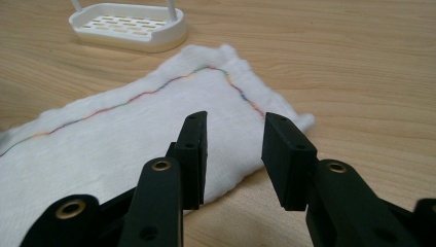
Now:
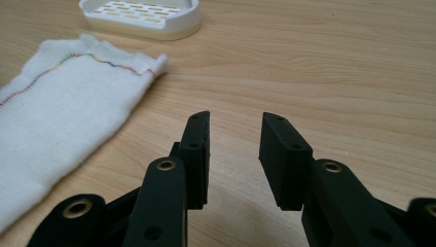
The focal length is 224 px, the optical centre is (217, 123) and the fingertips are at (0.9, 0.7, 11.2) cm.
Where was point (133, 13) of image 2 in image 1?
[121, 27]
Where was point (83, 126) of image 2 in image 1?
[74, 137]
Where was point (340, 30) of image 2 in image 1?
[318, 37]
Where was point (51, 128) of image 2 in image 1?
[46, 141]
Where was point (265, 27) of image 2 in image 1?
[248, 36]
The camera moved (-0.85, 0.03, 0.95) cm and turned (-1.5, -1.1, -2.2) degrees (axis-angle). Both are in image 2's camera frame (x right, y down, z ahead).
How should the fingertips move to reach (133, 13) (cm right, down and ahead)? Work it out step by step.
In image 1: (121, 27)
Lens distortion: small
Without the rotation = (121, 27) rotated by (1.5, 1.1, 2.2) degrees = (129, 17)
Shift in x = 129 - 133 = -4 px, too small to triangulate
Depth ≈ 27.6 cm
Right of the camera ≈ -10.5 cm
Down from the camera ≈ -13.6 cm
Offset = (right, down, depth) - fingertips = (-10.5, -13.6, 27.6) - (0.9, 0.7, 11.2) = (-11.4, -14.3, 16.4) cm
Between the fingers? no
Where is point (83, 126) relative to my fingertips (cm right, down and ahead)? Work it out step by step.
In image 1: (74, 137)
Lens distortion: small
Without the rotation = (74, 137) rotated by (1.5, 1.1, 2.2) degrees = (80, 126)
Shift in x = 80 - 83 = -3 px, too small to triangulate
Depth ≈ 16.6 cm
Right of the camera = (x - centre x) * depth / focal length = (83 - 217) * 16.6 / 224 = -9.9 cm
Down from the camera = (y - centre y) * depth / focal length = (126 - 123) * 16.6 / 224 = 0.2 cm
Offset = (right, down, depth) - fingertips = (-9.9, 0.2, 16.6) - (0.9, 0.7, 11.2) = (-10.8, -0.5, 5.4) cm
Between the fingers? no
